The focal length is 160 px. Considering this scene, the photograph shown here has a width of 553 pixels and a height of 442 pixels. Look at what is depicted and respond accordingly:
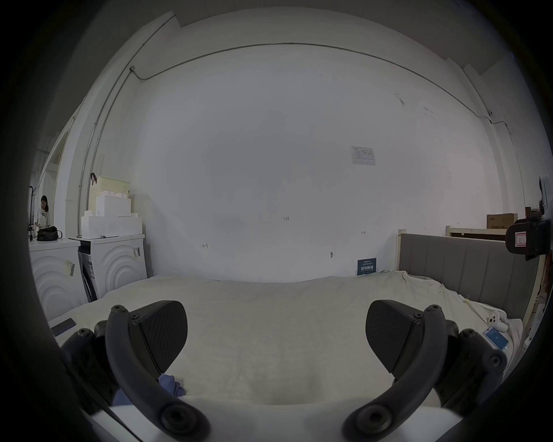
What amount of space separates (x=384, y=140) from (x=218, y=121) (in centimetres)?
152.2

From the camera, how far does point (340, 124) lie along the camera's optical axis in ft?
3.913

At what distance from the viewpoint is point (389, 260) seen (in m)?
1.165

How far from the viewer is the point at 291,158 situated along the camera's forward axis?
3.950ft

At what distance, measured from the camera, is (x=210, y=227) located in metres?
1.222

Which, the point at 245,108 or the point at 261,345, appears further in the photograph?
the point at 245,108

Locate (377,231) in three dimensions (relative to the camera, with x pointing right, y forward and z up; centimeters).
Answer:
(82.4, 117.8, -8.0)

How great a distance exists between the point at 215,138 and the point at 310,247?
119.6 centimetres

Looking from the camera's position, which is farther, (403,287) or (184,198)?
(184,198)

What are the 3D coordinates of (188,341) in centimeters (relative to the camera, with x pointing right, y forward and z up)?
(-32.1, 42.7, -43.4)

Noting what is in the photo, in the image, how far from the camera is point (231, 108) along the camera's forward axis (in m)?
1.222

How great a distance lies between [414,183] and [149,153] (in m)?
2.643

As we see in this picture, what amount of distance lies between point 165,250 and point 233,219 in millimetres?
730

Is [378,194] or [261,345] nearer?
[261,345]

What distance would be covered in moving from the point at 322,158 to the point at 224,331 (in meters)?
1.279

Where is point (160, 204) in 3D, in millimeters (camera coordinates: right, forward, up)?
(-1068, 1244, 159)

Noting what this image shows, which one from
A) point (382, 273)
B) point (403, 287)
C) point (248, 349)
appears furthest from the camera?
point (382, 273)

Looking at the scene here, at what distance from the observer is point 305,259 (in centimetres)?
119.2

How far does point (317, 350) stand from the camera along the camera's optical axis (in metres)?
0.416

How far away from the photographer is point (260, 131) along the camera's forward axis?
47.72 inches

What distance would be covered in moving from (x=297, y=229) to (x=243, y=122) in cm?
101.5

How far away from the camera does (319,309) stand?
692 mm

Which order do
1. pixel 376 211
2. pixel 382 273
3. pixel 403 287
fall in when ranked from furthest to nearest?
pixel 376 211 > pixel 382 273 > pixel 403 287
